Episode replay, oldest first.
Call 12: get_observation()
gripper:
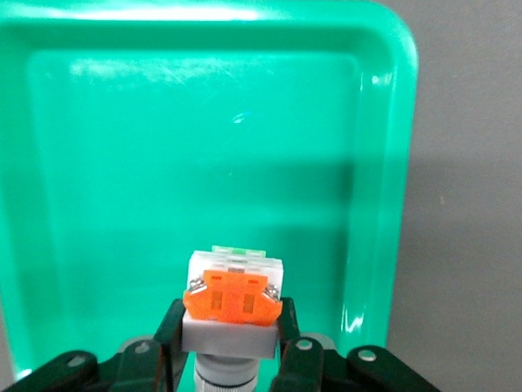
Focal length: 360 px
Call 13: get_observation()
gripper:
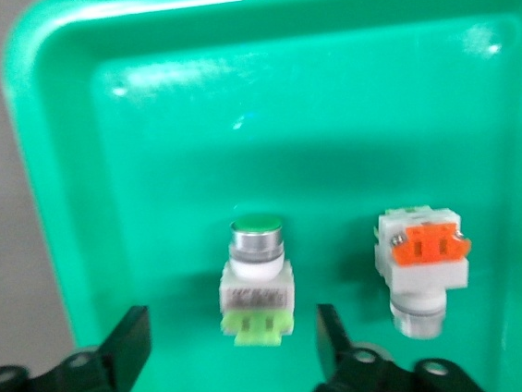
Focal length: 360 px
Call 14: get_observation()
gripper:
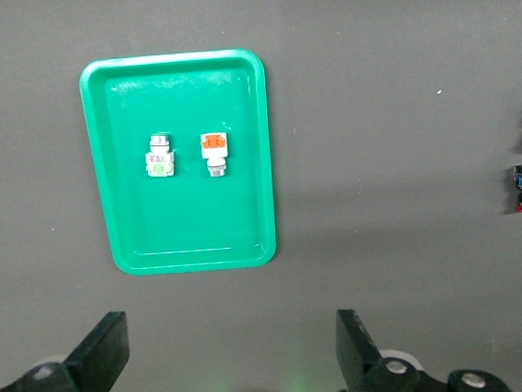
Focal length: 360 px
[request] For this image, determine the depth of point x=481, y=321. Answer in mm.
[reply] 655
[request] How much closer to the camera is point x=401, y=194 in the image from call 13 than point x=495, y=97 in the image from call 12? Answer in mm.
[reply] 45
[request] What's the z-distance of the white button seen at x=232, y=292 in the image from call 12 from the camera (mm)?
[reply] 130
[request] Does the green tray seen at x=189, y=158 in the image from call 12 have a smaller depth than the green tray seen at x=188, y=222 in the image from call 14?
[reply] yes
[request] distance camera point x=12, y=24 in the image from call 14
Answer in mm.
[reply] 506
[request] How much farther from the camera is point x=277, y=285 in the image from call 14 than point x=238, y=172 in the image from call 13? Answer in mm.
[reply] 434
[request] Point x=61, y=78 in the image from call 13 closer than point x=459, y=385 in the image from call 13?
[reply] no
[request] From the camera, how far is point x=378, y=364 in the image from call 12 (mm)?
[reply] 104
